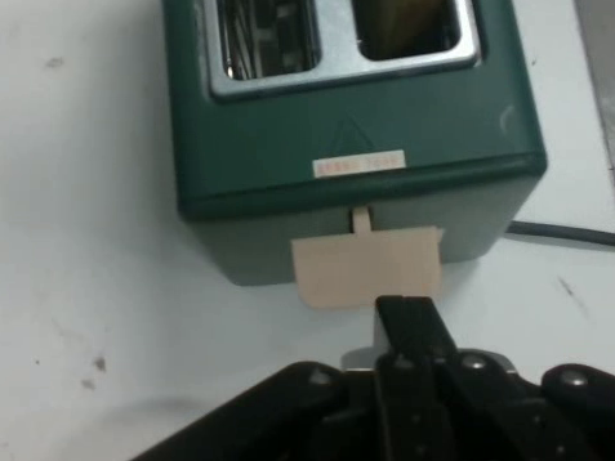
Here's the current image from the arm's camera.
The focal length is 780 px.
Operator: For this image, determine the depth of the point at 16,14.
Robot: about 18.2 inches
Operator: What is the depth value of the point at 406,331?
Robot: about 6.3 inches
Operator: What is the Euclidean distance between the point at 16,14 and the point at 8,419?
Robot: about 9.3 inches
Operator: Which of the point at 399,267 and the point at 0,277 is at the front, depth-wise?
Robot: the point at 399,267
Operator: The point at 8,419: less than 20 inches from camera? Return a boolean.
Robot: true
Operator: 60 inches: is the point at 609,137 farther than that from the camera? Return a boolean.
Robot: false
